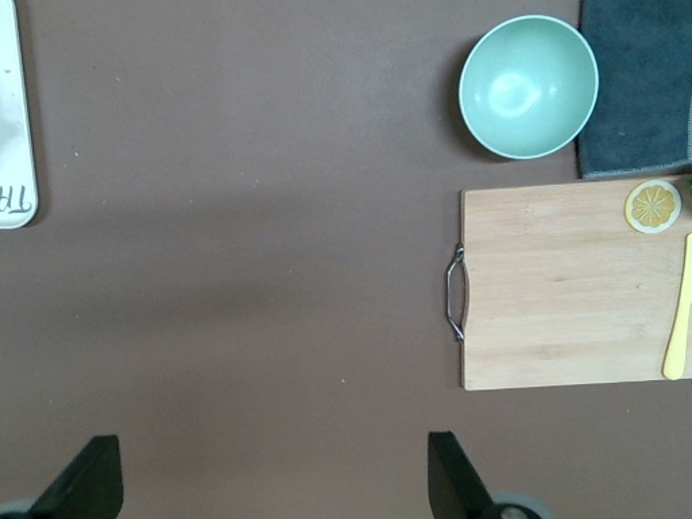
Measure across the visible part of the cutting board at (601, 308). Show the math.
Real size ≈ 23.7 cm
Edge pixels: (594, 180), (605, 382)
Size in pixels = √((605 − 594)² + (382 − 180)²) = 202 px
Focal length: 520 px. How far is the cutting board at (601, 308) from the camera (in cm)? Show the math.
Distance from the camera = focal length × real size ÷ size in pixels = 520 × 23.7 ÷ 202 = 61.0 cm
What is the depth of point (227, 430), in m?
0.641
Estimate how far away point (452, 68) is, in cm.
54.3
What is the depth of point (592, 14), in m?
0.524
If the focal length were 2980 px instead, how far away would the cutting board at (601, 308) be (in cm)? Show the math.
Distance from the camera = focal length × real size ÷ size in pixels = 2980 × 23.7 ÷ 202 = 349.6 cm
